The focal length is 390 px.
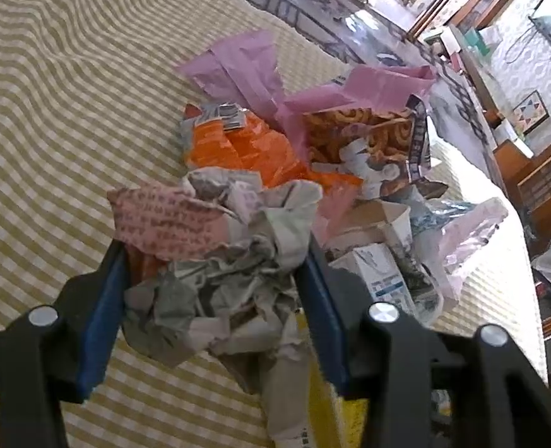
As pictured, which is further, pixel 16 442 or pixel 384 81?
pixel 384 81

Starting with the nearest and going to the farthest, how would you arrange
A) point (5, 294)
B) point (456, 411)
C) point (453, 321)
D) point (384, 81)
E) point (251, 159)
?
point (456, 411) < point (5, 294) < point (251, 159) < point (384, 81) < point (453, 321)

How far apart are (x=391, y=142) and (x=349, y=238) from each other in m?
0.080

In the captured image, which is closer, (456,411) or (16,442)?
(16,442)

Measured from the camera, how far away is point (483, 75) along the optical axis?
283.2 centimetres

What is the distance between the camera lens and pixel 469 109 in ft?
2.205

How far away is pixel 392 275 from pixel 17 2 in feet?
1.035

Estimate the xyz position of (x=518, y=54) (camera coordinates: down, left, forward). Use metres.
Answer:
(-1.363, -2.305, 2.806)

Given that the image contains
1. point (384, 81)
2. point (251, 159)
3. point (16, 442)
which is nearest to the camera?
point (16, 442)

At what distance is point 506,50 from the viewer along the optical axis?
2965mm

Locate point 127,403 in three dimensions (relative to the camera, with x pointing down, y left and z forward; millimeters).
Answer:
(87, 64, 158)

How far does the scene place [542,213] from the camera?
216.5cm

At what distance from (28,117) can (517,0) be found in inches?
171.21

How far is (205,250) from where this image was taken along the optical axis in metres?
0.100

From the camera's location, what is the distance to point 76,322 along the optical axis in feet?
0.241

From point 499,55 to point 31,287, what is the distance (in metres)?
4.002

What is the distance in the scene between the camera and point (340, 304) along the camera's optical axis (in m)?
0.088

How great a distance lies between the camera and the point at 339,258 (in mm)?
210

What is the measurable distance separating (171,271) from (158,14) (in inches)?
11.65

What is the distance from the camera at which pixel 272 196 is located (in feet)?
0.368

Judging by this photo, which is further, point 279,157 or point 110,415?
point 279,157

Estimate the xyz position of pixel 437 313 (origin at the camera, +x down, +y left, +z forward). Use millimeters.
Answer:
(60, -104, 230)

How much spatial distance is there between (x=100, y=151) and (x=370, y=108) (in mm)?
164
